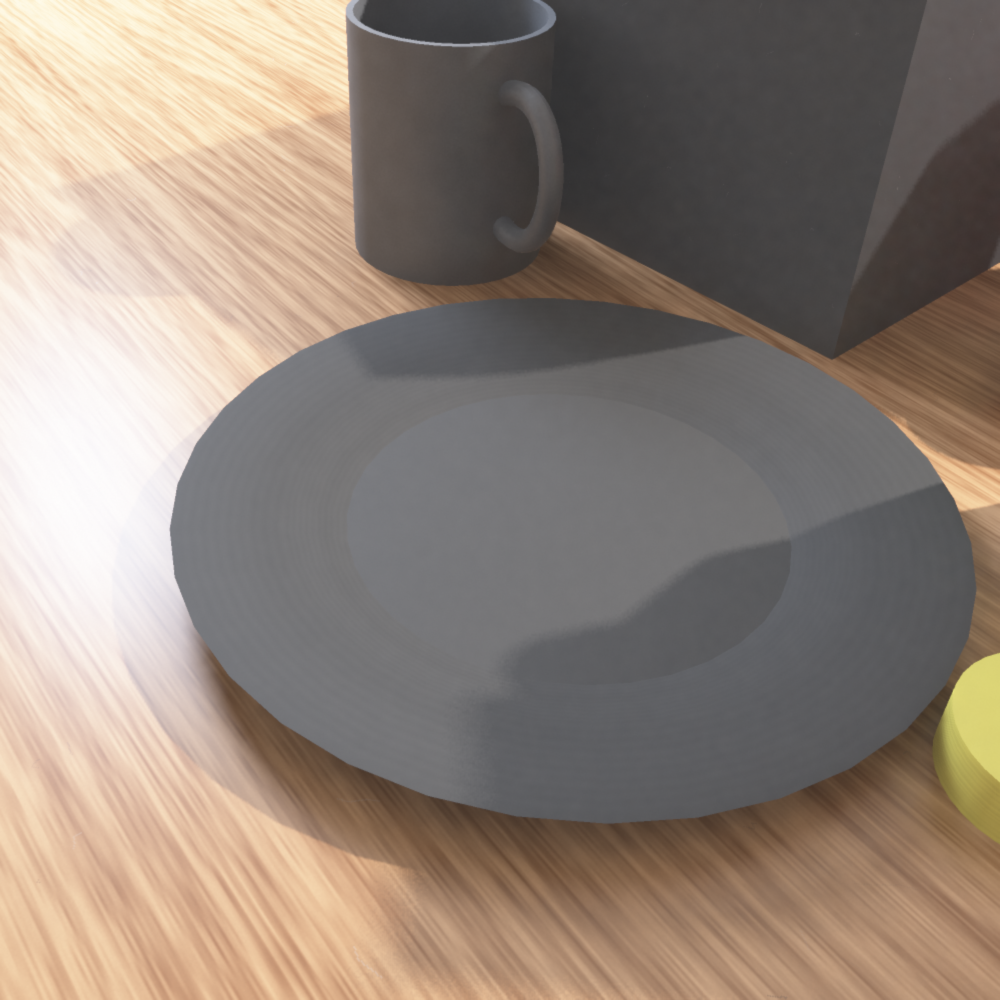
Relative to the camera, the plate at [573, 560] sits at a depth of thirty-six centimetres.
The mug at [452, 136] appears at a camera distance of forty-six centimetres.
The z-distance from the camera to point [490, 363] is forty-four centimetres.
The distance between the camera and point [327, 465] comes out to thirty-nine centimetres.
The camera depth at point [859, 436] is forty-one centimetres.
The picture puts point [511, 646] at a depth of thirty-three centimetres.
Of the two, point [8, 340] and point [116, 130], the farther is point [116, 130].
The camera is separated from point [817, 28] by forty-two centimetres.
